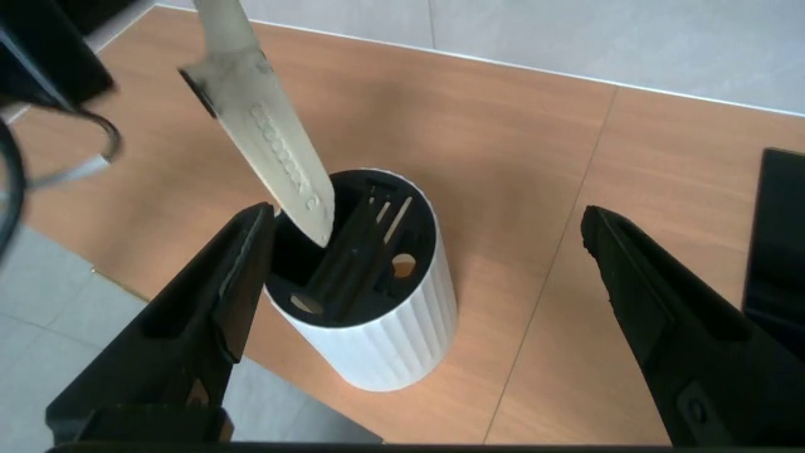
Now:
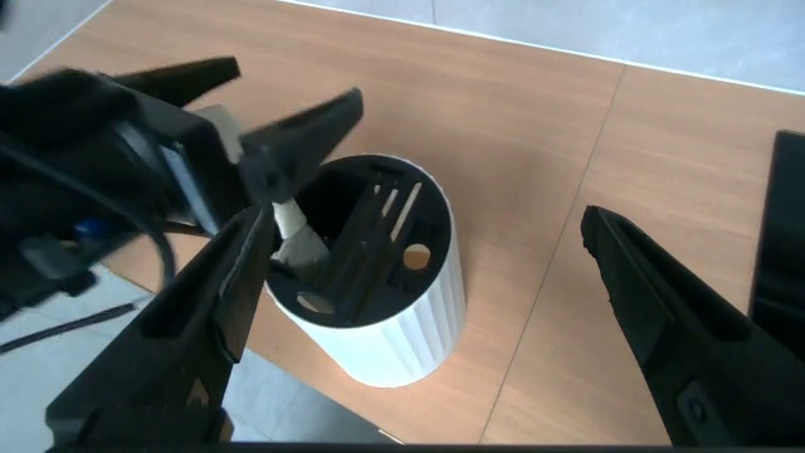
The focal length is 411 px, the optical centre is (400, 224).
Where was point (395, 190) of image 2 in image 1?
[388, 203]
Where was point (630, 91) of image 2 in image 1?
[622, 111]
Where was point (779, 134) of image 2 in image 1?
[766, 151]
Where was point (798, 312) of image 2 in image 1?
[788, 325]
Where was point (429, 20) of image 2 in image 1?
[429, 45]
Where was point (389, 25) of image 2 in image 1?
[392, 51]
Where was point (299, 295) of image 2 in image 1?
[293, 295]
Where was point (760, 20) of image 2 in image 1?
[742, 44]
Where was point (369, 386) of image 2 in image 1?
[365, 396]
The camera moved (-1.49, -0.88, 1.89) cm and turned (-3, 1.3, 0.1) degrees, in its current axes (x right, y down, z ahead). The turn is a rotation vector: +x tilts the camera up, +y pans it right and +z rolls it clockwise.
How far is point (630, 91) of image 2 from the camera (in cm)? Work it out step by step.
In image 1: (622, 111)
Lens distortion: small
Corrected for the turn = (622, 111) rotated by (3, -1.3, -0.1) degrees = (613, 89)
Disparity in x = 613 - 630 = -17 px
Pixels from centre = 613 - 400 = 213 px
Depth = (focal length * move right - pixels from centre * move ahead) / disparity = (411 * (-1.49) - 213 * 1.89) / (-17) = (-612.39 - 402.57) / (-17) = -1014.96 / (-17) = 59.7 cm
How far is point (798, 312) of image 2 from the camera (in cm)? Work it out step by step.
In image 1: (788, 325)
Lens distortion: small
Corrected for the turn = (788, 325) rotated by (3, -1.3, -0.1) degrees = (767, 300)
Disparity in x = 767 - 798 = -31 px
Pixels from centre = 767 - 400 = 367 px
Depth = (focal length * move right - pixels from centre * move ahead) / disparity = (411 * (-1.49) - 367 * 1.89) / (-31) = (-612.39 - 693.63) / (-31) = -1306.02 / (-31) = 42.1 cm
